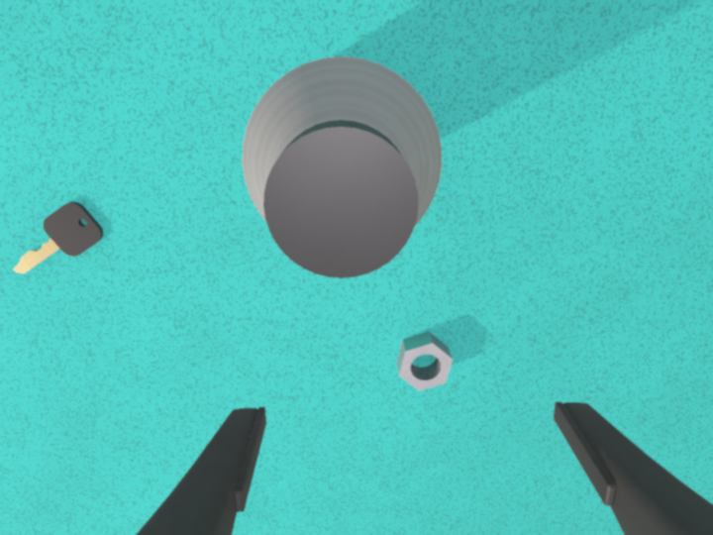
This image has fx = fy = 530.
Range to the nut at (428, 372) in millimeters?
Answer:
289 mm
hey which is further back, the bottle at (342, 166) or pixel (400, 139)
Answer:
Pixel (400, 139)
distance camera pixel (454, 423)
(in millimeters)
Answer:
309 mm
